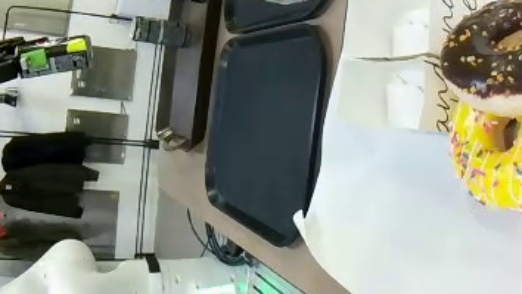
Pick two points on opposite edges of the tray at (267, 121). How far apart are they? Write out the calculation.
Real size ≈ 27.0 cm
Edges: (254, 231), (276, 30)
Size in the image = √((276 − 254)² + (231 − 30)²) = 202 px
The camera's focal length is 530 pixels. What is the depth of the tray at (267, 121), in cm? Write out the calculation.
Distance = focal length × real size / size in the image = 530 × 27.0 / 202 = 70.8 cm
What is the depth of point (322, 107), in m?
0.580
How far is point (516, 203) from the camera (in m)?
0.300
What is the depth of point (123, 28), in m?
3.662
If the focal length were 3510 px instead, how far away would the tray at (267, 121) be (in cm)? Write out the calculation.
Distance = focal length × real size / size in the image = 3510 × 27.0 / 202 = 469.2 cm
